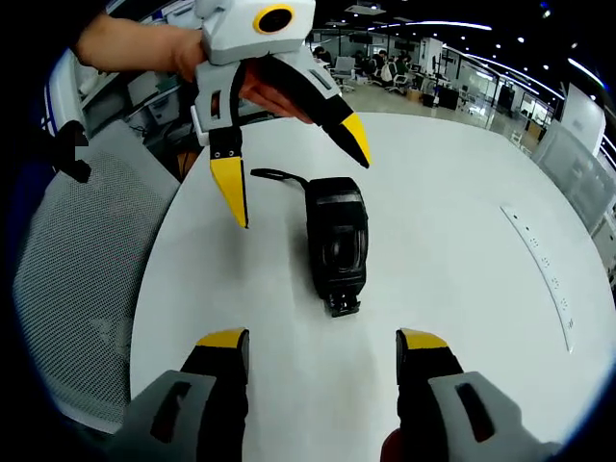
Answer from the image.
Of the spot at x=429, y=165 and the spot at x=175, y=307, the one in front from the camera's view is the spot at x=175, y=307.
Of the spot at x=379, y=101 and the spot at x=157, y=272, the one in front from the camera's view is the spot at x=157, y=272.
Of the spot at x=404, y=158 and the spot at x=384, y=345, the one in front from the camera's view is the spot at x=384, y=345.
